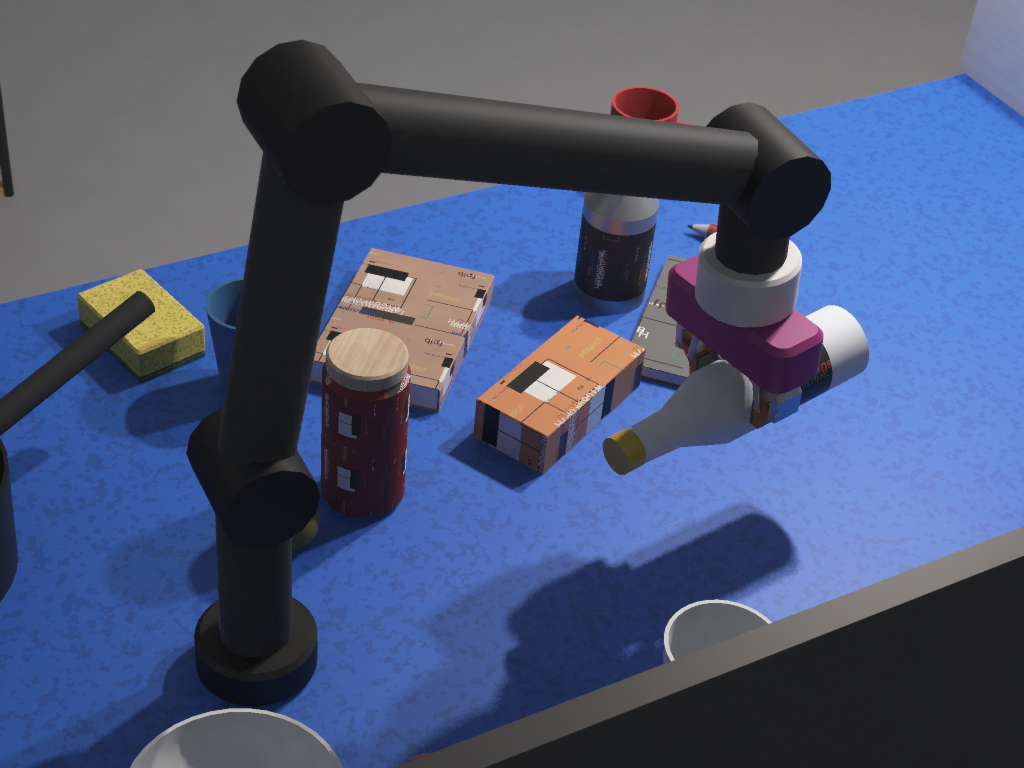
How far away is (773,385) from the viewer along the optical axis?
1258 mm

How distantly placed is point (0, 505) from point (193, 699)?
0.197 m

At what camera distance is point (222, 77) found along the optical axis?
3110mm

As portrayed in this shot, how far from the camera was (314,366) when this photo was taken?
1519mm

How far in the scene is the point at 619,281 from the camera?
5.289ft

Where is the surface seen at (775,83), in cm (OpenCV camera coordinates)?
(48.6, -55.4, 324.7)

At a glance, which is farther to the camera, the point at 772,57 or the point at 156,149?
the point at 772,57

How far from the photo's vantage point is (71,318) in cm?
157.0

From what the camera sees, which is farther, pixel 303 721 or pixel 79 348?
pixel 79 348

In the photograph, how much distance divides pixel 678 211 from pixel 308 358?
0.760 metres

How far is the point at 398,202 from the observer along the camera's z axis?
9.369 ft

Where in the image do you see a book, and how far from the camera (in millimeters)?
(415, 315), 1570 millimeters

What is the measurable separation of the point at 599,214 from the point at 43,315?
504mm

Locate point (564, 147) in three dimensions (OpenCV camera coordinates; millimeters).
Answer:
(32, -145, 1082)

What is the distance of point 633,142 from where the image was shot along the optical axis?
1114 millimetres

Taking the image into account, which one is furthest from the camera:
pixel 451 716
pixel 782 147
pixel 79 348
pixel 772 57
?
pixel 772 57

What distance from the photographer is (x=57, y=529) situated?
137.0cm

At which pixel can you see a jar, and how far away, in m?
(364, 422), 1.333 m

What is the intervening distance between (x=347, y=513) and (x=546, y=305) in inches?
13.40
